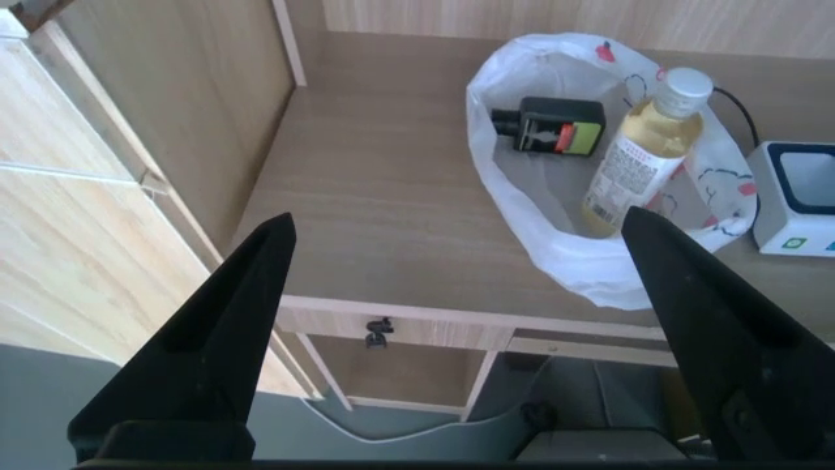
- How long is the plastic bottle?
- 0.173 metres.
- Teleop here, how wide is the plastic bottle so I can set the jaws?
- 0.060 metres.
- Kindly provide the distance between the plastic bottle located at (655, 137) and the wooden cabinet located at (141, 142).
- 0.419 metres.
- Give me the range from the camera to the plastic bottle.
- 0.361 metres.
